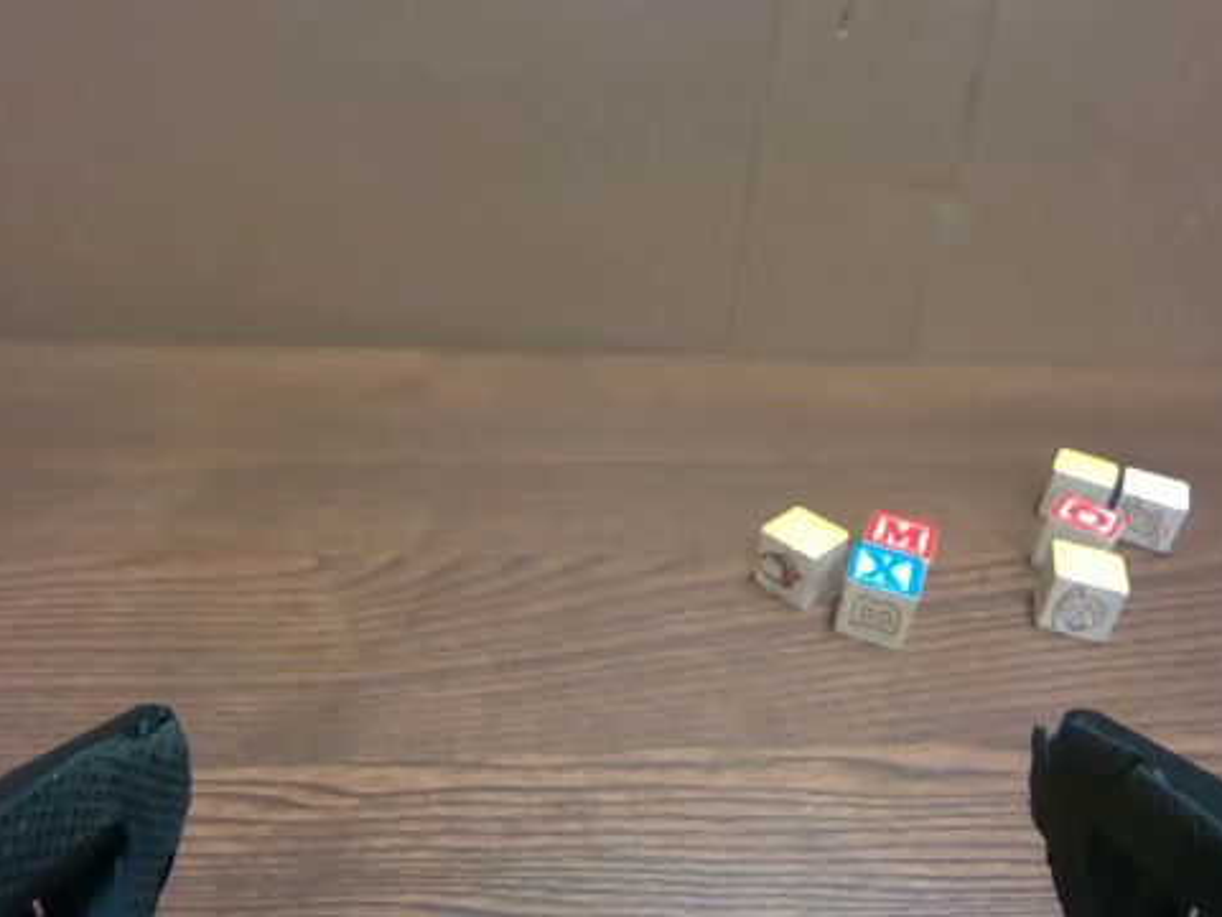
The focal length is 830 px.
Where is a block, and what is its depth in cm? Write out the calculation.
Position in the image: (1080, 589)
Endpoints: (1071, 633), (1092, 549)
Apparent size = sqrt((1092 - 1071)^2 + (633 - 549)^2) = 87 px
True size: about 3.9 cm
Depth = focal length * true size / apparent size = 830 * 3.9 / 87 = 37.2 cm
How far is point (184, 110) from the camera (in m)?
0.536
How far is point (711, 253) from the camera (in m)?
0.600
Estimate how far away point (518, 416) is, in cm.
52.2
